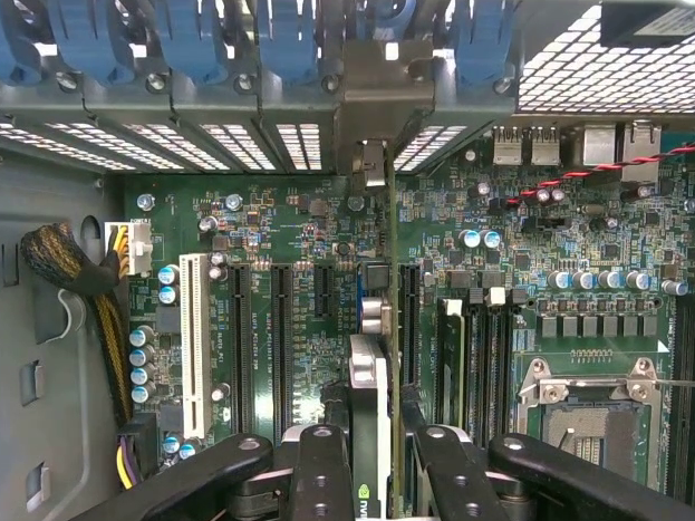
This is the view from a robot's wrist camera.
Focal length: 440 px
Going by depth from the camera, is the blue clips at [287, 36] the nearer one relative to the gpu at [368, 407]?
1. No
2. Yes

2.

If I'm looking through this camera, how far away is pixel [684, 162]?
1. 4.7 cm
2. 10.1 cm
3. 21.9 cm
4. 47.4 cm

3.

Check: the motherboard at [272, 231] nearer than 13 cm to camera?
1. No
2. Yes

1.

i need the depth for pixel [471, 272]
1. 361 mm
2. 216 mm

2.

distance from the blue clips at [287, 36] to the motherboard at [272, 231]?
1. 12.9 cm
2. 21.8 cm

1.

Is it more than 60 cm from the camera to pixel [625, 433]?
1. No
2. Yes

1.

